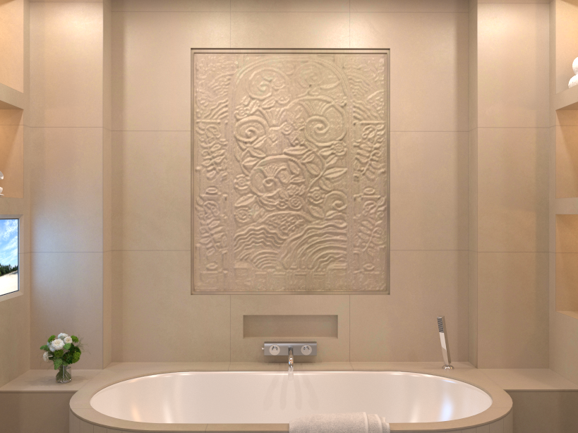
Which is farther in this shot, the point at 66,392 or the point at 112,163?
the point at 112,163

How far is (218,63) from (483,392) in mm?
2129

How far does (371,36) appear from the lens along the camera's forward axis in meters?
3.35

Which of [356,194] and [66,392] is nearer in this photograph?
[66,392]

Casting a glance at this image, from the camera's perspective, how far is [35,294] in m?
3.20

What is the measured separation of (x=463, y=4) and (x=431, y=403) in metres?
2.09

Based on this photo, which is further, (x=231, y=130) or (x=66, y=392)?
(x=231, y=130)

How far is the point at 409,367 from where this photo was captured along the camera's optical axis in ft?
10.6

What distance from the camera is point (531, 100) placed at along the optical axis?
3212 mm

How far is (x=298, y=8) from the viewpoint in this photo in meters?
3.35

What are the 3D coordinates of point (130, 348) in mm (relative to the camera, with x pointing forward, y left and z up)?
(3359, 851, -709)

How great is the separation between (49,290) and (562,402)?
99.8 inches

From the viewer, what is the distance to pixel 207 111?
3379 mm

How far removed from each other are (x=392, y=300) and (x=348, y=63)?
1301 millimetres

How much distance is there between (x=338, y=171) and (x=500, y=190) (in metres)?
0.85

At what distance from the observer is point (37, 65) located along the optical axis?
320 cm

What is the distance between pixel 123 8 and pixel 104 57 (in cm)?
32

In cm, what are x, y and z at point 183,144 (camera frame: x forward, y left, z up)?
(335, 56, 39)

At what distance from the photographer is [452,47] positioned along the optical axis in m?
3.36

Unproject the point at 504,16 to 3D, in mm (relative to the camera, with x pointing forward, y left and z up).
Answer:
(3208, -1110, 1028)

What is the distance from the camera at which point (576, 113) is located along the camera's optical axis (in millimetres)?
3136
